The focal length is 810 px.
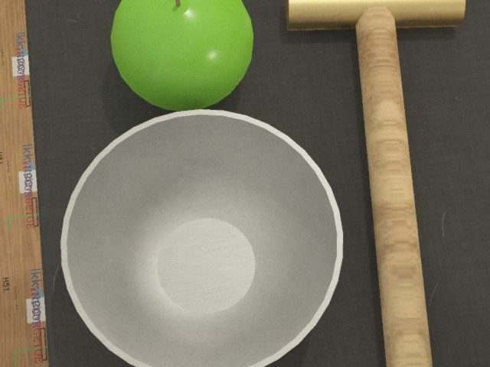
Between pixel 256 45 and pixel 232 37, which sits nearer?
pixel 232 37

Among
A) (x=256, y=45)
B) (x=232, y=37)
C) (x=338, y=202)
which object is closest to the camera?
(x=232, y=37)

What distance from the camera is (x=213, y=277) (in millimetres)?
467

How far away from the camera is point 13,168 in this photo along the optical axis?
52.19 inches

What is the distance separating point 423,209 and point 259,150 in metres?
0.109

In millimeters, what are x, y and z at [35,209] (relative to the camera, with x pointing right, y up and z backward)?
(-336, -42, -1302)

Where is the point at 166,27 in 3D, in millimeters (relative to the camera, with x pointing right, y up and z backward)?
(-43, 85, -441)

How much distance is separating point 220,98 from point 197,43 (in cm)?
4.3

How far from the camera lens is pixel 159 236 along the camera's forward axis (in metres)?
0.474

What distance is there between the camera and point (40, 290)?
4.129 feet

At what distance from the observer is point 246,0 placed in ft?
1.751

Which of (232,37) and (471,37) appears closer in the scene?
(232,37)

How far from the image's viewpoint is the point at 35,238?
1.286 meters

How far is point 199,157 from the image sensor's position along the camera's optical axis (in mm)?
468

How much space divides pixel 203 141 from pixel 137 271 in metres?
0.084

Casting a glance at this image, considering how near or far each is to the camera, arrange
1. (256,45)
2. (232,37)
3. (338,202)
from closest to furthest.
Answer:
(232,37) → (338,202) → (256,45)

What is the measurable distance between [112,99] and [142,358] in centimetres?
17.5

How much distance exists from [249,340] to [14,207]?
94.0 centimetres

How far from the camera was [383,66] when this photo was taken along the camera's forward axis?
0.490 metres

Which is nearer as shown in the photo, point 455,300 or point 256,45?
point 455,300

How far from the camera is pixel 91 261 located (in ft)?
1.445

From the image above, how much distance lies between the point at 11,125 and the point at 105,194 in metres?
0.961

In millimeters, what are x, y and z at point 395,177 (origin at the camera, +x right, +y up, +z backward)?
(86, 4, -466)
